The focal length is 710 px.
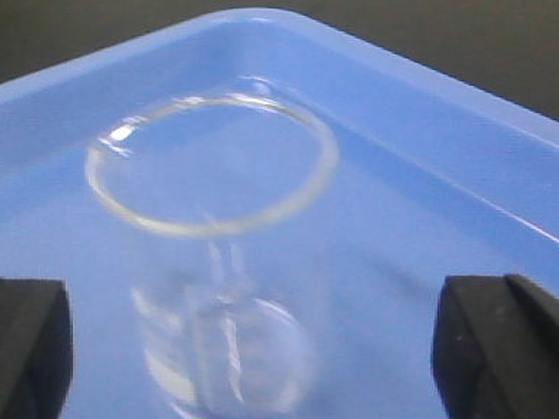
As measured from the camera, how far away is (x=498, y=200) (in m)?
0.262

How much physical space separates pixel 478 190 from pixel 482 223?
0.016m

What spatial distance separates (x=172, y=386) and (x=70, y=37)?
26.0 cm

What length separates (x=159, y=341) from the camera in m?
0.218

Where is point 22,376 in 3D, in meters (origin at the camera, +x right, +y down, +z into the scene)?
(-0.031, 0.020, 0.088)

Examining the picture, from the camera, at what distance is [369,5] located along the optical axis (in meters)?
0.422

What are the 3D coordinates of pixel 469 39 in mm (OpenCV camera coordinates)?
(103, -92, 381)

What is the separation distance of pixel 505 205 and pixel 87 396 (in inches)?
6.14

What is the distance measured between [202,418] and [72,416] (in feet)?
0.117

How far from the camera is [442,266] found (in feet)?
0.788

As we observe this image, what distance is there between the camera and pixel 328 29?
320 mm

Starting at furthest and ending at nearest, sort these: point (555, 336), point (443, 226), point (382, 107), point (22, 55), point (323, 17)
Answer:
point (323, 17) > point (22, 55) > point (382, 107) > point (443, 226) > point (555, 336)

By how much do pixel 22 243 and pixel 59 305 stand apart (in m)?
0.160

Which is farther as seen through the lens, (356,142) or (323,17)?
(323,17)

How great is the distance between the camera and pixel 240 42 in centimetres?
32.8

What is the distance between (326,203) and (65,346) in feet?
0.547

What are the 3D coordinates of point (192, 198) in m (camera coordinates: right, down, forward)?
(-0.034, -0.004, 0.272)

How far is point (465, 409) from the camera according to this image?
0.328 ft

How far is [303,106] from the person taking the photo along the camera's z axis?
0.321 metres

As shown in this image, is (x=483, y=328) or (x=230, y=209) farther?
(x=230, y=209)

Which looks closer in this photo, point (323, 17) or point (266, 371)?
point (266, 371)

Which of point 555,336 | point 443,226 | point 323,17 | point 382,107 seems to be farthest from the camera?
point 323,17

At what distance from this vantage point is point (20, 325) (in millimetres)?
96
